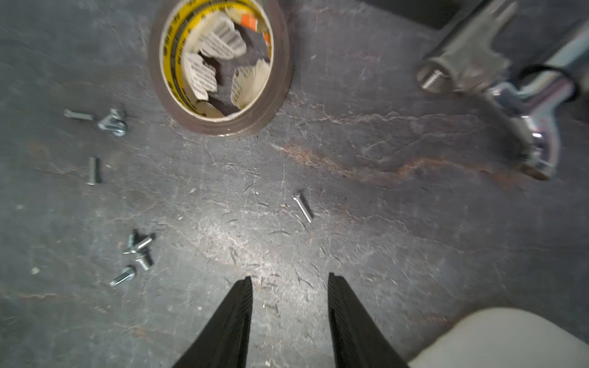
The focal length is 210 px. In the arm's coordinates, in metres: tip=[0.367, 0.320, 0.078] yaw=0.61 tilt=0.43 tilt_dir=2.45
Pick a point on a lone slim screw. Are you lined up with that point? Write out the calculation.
Lone slim screw: at (303, 208)
Going straight down, the gripper lands at: (301, 243)
Error right in the picture: about 0.001 m
Error up in the picture: about 0.025 m
Picture right, in the arm's axes = (cos(yaw), sin(yaw)) = (cos(0.61), sin(0.61)) = (0.820, 0.573)
Picture up, in the arm's axes = (-sin(yaw), cos(yaw)) = (-0.573, 0.820)
Move = error right * picture right + error up * picture up = 0.001 * (0.820, 0.573) + 0.025 * (-0.573, 0.820) = (-0.014, 0.021) m
Target = tip + move = (0.367, 0.320) + (-0.014, 0.021) = (0.353, 0.341) m
Length of the move = sqrt((-0.014)^2 + 0.021^2) = 0.025 m
Lined up (within 0.02 m)? 0.025 >= 0.02, so no
